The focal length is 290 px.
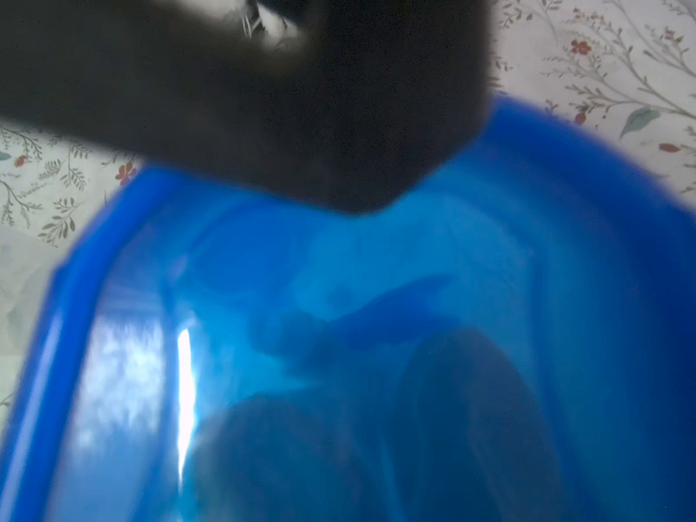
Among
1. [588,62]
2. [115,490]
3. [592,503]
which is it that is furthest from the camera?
[588,62]

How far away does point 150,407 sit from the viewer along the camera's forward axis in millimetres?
176

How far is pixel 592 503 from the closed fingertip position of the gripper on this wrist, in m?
0.137

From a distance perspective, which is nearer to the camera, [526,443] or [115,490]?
[115,490]

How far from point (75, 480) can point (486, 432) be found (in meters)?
0.227

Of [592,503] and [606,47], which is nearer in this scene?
[592,503]

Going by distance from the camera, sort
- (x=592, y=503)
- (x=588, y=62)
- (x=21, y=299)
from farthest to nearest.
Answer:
1. (x=588, y=62)
2. (x=21, y=299)
3. (x=592, y=503)

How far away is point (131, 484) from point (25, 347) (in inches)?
8.31

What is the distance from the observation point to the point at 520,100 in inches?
8.79

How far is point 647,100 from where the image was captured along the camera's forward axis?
213 millimetres

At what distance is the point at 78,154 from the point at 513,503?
1.190 feet

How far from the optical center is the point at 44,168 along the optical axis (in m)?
0.244

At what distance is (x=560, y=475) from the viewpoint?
0.148 m

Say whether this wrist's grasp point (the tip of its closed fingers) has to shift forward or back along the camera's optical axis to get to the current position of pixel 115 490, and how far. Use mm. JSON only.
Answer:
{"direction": "back", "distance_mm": 33}

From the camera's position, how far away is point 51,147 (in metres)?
0.252

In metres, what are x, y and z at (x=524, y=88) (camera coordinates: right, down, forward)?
(0.133, -0.121, 0.226)

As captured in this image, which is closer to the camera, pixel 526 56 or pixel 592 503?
pixel 592 503

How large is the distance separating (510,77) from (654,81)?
9.3cm

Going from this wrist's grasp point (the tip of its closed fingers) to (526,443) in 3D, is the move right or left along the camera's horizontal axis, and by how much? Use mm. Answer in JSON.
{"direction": "right", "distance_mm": 94}

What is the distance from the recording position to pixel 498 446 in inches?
3.40

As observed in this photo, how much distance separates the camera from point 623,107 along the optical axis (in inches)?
8.39

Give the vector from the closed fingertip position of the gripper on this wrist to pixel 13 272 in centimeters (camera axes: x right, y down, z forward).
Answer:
(-25.6, -4.0, 11.5)

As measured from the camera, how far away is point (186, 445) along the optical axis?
163mm

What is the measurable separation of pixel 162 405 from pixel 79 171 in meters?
0.207

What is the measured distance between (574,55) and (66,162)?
43.1cm

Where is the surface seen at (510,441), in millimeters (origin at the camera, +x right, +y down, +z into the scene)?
(43, 45, 81)

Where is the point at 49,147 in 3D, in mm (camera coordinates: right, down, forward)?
(-278, -99, 252)
